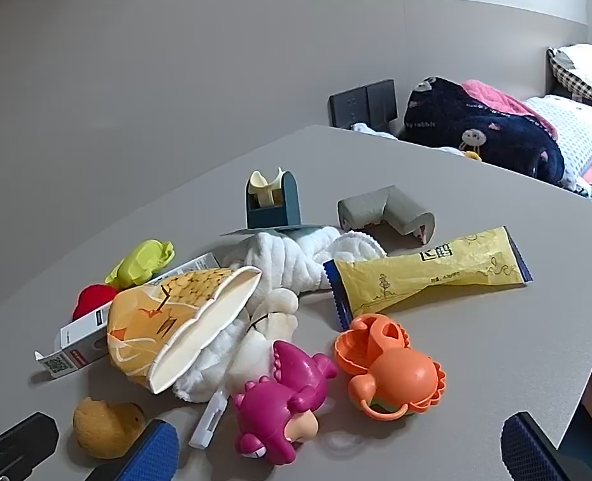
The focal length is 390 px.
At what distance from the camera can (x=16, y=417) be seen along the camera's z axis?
22.8 cm

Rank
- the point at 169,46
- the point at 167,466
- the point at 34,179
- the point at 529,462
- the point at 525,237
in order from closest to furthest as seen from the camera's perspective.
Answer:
the point at 529,462 → the point at 167,466 → the point at 525,237 → the point at 34,179 → the point at 169,46

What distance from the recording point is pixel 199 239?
383mm

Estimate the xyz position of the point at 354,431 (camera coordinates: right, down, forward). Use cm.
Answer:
(3.0, 10.1, 18.9)

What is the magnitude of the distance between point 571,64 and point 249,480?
190.9cm

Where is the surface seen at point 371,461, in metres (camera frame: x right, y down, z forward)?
(0.037, 0.111, 0.171)

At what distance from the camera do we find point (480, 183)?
39.1cm

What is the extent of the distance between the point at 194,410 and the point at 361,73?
24.87 inches

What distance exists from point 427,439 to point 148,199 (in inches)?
17.08

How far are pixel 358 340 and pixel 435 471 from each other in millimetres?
89

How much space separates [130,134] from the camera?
0.438 m

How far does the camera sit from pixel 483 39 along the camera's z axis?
917 mm

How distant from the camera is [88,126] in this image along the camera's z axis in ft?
1.301

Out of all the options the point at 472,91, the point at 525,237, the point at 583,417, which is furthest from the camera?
the point at 583,417

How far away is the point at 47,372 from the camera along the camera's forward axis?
265mm

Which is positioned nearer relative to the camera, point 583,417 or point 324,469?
point 324,469

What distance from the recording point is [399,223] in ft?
0.988

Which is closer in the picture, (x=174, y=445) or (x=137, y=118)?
(x=174, y=445)

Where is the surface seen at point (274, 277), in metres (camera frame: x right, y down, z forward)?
(-0.014, 0.025, 0.259)

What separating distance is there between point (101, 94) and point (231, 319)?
342 millimetres

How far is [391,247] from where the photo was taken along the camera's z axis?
317 mm

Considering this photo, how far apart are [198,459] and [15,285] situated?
352mm

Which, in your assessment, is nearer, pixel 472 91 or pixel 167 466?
pixel 167 466
